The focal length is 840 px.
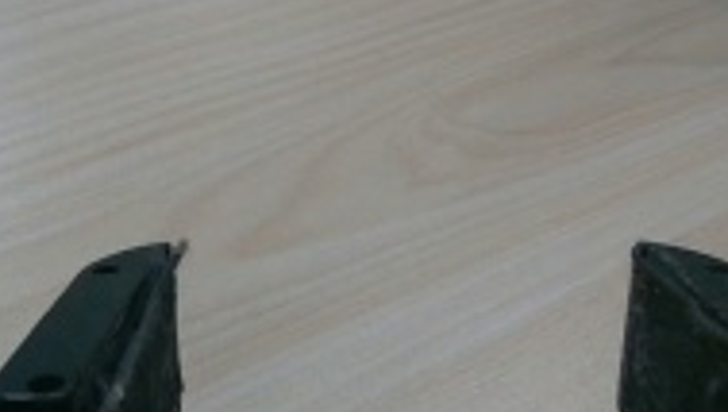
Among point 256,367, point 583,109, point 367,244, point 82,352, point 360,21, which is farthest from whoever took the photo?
point 360,21

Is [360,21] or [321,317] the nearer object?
[321,317]

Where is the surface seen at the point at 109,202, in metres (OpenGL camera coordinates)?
(-0.066, 0.001, -0.213)

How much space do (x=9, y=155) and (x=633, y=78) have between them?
0.656 ft

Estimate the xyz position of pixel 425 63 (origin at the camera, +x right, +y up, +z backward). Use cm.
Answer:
(2.0, 4.7, -27.9)

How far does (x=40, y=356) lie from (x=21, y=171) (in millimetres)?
157

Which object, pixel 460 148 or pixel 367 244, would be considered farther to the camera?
pixel 460 148

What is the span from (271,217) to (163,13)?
102 millimetres

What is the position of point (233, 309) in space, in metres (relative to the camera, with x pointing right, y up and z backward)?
(-0.031, -0.024, -0.194)

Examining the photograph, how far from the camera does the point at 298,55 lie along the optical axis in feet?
0.89

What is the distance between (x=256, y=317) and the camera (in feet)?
0.63

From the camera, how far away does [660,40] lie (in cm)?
30.9

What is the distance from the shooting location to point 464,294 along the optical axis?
20.7 cm

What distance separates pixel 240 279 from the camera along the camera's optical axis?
0.658 feet

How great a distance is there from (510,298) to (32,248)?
117mm

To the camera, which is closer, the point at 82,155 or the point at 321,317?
the point at 321,317

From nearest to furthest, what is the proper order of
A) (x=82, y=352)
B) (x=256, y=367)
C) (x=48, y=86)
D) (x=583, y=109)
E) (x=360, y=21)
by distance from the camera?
(x=82, y=352) → (x=256, y=367) → (x=48, y=86) → (x=583, y=109) → (x=360, y=21)

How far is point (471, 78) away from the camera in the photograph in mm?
275

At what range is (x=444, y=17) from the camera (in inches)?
11.90

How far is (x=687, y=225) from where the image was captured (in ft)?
0.78

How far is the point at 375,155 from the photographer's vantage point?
9.47 inches

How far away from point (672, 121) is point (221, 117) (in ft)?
0.47
